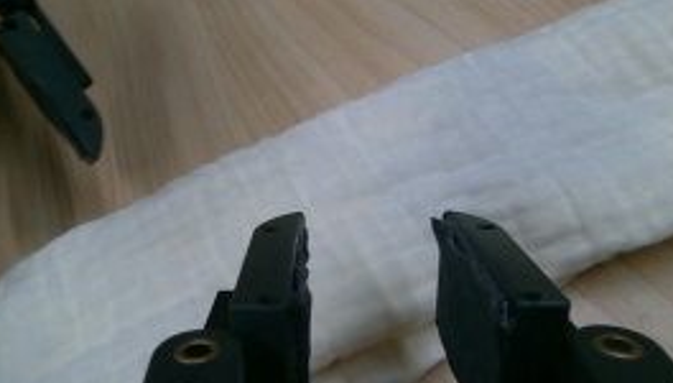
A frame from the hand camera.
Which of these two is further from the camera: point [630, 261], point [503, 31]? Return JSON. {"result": "point [503, 31]"}
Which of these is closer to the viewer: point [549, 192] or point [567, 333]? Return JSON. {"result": "point [567, 333]"}
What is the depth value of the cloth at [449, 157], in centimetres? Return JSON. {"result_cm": 14.1}
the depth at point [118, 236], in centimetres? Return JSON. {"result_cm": 15.0}
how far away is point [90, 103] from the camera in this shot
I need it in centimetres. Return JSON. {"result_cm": 14.8}
